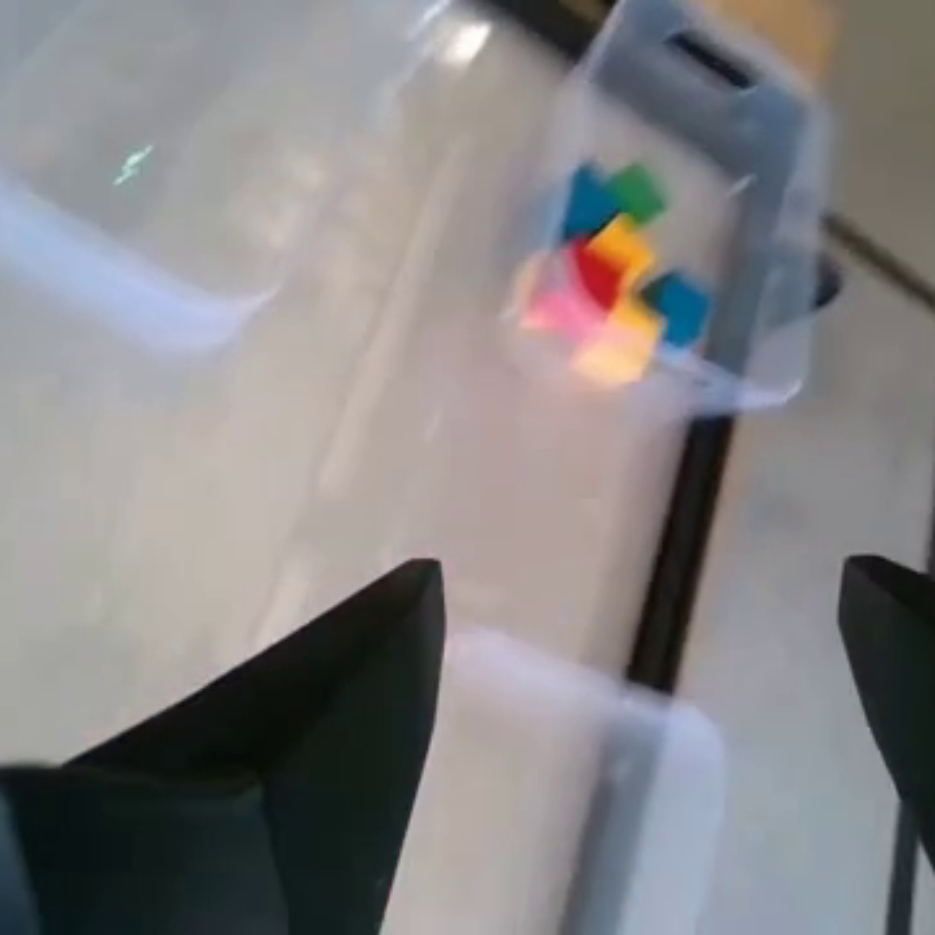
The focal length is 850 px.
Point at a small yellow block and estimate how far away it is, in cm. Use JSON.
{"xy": [614, 362], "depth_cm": 41.4}
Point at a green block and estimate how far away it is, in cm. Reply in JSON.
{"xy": [637, 190], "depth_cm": 45.1}
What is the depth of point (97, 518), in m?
0.331
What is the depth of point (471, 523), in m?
0.408
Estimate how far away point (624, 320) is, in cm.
43.1
